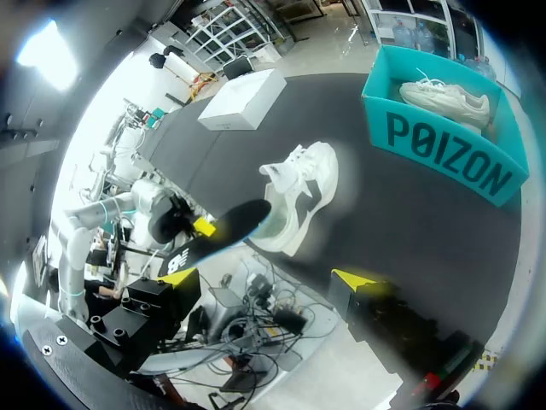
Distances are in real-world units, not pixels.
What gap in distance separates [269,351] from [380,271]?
0.833 meters

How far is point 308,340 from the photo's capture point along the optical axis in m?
0.834

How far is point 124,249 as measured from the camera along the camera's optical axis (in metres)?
1.620

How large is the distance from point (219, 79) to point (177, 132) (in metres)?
3.730

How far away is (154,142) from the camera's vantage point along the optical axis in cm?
174.9

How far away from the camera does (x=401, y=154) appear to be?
0.319 meters

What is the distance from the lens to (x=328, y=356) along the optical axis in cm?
78.5

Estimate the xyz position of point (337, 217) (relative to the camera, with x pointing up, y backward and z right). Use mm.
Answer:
(-22, -379, 156)

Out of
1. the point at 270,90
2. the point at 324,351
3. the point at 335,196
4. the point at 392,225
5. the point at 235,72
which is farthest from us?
the point at 235,72

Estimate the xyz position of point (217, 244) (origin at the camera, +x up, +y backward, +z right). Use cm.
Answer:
(-6.5, -30.3, -8.7)

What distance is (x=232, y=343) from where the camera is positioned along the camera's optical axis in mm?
831

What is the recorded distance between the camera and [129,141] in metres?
3.055

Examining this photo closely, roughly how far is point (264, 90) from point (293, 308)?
1136 mm

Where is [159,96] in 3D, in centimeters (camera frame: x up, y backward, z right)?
(277.9, -332.4, -269.9)

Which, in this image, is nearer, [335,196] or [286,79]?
[335,196]

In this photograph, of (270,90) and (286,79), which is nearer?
(270,90)

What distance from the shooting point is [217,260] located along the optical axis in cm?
157.6

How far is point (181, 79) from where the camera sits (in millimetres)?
3504

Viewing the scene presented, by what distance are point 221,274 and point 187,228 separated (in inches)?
49.57

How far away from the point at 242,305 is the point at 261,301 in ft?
0.492

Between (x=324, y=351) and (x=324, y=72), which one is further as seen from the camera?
(x=324, y=72)

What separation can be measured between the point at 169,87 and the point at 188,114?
3.617 m

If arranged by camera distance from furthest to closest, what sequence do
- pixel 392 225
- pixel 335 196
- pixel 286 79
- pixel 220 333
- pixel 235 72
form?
pixel 235 72, pixel 220 333, pixel 286 79, pixel 335 196, pixel 392 225
